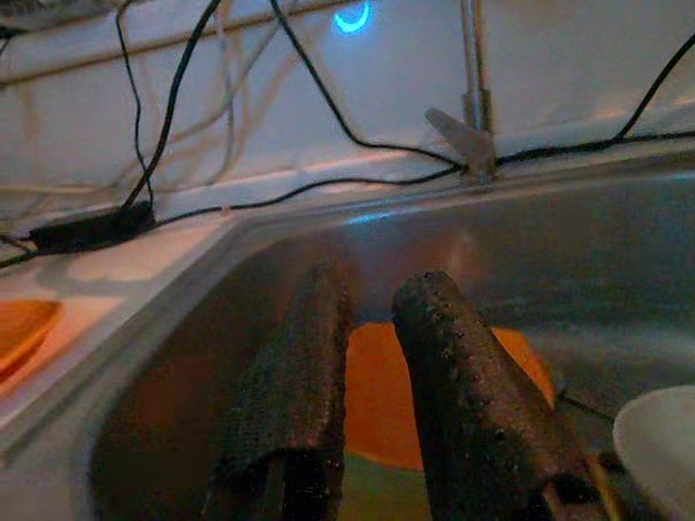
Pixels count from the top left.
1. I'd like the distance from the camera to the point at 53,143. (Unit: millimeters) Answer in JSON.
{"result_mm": 542}
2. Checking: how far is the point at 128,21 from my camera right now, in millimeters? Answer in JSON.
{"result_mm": 462}
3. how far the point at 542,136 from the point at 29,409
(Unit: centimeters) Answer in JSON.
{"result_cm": 50.2}
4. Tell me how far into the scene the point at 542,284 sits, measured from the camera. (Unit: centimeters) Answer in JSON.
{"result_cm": 43.5}
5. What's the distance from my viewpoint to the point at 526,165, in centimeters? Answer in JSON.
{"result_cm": 46.9}
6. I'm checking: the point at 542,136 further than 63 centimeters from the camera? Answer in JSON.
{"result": false}
